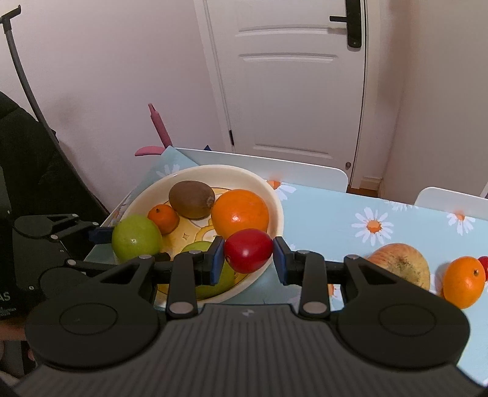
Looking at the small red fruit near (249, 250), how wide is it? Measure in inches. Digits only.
1
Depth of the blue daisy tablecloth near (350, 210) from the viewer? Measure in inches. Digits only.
10
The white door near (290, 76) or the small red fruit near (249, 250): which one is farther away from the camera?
white door
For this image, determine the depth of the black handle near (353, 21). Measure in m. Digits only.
0.69
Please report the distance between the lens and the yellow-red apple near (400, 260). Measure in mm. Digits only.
146
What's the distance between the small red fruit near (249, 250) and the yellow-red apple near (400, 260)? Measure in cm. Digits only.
12
